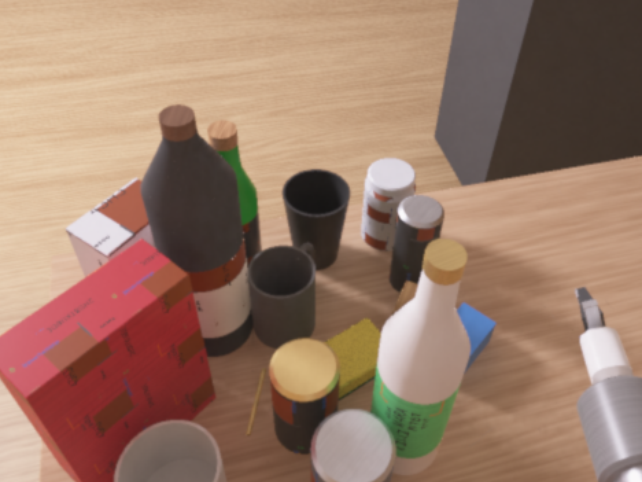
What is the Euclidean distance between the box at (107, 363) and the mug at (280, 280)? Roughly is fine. Straight line: 28 cm.
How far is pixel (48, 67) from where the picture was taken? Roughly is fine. 220 cm or so.
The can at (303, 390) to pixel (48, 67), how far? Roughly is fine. Approximately 200 cm.
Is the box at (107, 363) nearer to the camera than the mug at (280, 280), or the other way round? The box sits closer.
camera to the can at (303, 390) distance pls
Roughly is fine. 58 cm, roughly.
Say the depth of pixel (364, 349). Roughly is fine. Estimated at 71 cm.
